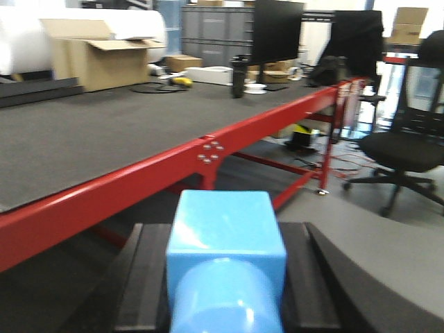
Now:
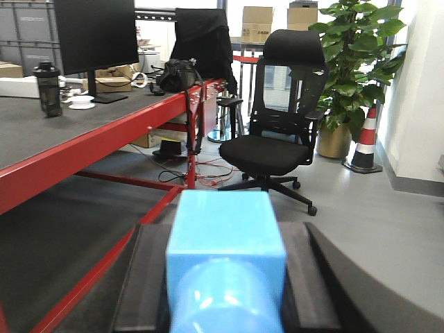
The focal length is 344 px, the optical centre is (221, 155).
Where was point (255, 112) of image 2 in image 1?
[399, 111]
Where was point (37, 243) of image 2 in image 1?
hidden
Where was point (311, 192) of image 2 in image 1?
out of view
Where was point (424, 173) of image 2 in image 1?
out of view
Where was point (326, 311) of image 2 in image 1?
on the gripper
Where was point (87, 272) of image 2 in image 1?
hidden
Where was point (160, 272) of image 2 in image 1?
on the gripper
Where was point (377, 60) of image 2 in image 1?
out of view
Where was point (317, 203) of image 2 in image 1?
out of view
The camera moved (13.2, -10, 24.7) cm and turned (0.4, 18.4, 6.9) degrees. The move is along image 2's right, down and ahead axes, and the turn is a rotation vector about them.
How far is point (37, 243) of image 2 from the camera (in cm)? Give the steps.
Same point in image 1: hidden, so can't triangulate
Depth by eye ~ 179.0 cm
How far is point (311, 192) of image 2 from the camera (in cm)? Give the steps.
Same point in image 1: out of view, so can't triangulate
Depth by eye ~ 238.1 cm
